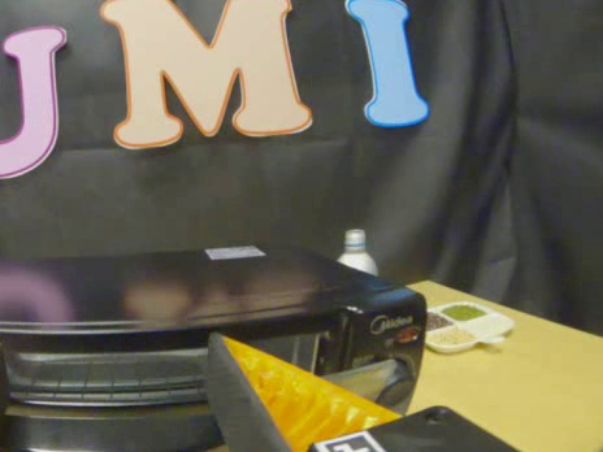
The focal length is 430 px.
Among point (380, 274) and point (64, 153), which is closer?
point (64, 153)

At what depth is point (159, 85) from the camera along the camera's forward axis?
64.8cm

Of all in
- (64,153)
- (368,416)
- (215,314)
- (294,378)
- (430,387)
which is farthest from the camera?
(64,153)

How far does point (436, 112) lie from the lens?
84.9 centimetres

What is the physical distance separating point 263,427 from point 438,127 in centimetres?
86.2

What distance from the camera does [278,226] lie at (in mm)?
759

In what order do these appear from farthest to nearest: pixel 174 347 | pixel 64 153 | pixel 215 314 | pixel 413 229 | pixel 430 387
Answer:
pixel 413 229
pixel 64 153
pixel 430 387
pixel 215 314
pixel 174 347

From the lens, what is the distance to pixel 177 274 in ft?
0.995

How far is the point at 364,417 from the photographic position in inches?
4.18

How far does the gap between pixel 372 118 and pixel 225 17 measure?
346 mm

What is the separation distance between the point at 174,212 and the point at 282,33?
0.423 m

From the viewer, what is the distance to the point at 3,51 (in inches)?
21.92

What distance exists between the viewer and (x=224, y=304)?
9.39 inches

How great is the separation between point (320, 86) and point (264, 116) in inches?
5.20

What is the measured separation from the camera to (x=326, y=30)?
29.34 inches

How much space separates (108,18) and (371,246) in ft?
2.250

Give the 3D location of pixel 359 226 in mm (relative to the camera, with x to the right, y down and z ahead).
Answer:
(114, 3, 821)

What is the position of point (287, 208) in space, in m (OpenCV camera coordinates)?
(-0.024, -0.035, 0.760)

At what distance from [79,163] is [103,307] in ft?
1.689

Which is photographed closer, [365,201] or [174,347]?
[174,347]

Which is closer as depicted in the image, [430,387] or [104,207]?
[430,387]

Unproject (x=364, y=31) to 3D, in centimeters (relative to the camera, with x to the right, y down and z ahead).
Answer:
(16.2, -42.2, 77.3)

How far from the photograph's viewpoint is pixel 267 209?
29.37 inches
